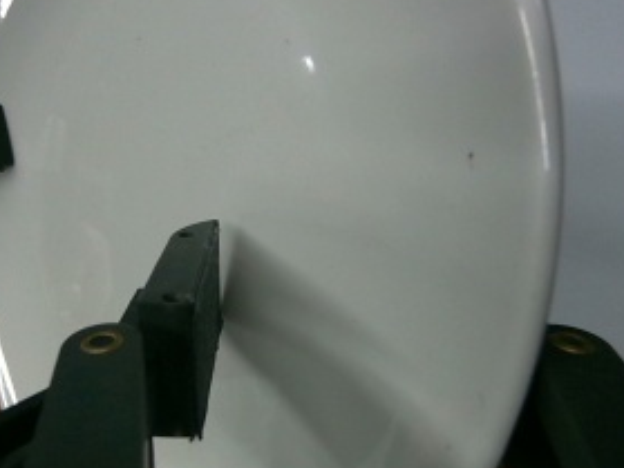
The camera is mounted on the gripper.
1. How far are point (618, 222) and point (370, 68) from each other (centimetres)? Leave out the unit.
16.7
2. Tell me the distance from the viewpoint to point (361, 222). (in centimetres) Leave out the unit.
7.9
3. How far off is point (204, 227) from whoever took this picture (centimetres)? Leave out the unit.
10.1
4. How far away from the viewer does point (370, 68) sit (centimetres)? Leave out the unit.
7.7
5. Check if point (611, 157) is closer to camera than point (133, 357).
Nope
